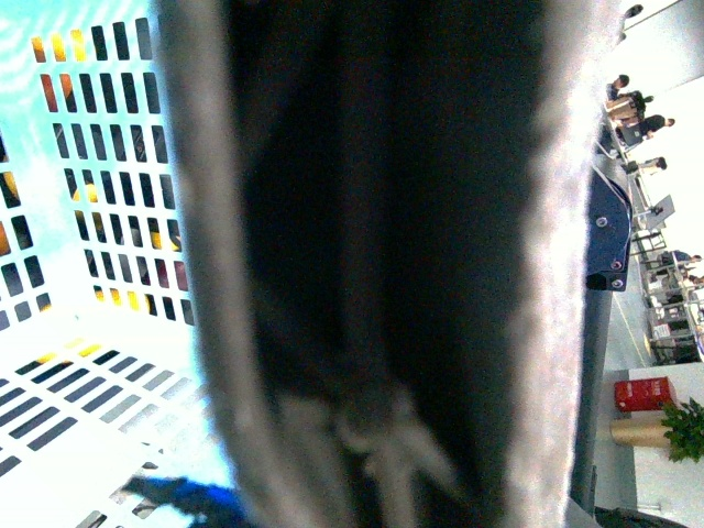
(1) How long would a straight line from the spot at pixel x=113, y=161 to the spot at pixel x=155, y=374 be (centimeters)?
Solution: ~14 centimeters
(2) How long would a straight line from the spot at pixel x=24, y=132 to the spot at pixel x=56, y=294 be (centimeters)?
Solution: ~11 centimeters
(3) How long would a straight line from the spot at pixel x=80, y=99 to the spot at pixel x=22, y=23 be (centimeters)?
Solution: ~5 centimeters
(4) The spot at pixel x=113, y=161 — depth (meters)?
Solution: ~0.27 meters
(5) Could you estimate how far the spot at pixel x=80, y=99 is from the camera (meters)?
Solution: ~0.26 meters
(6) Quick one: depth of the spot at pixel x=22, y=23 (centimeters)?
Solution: ~25 centimeters
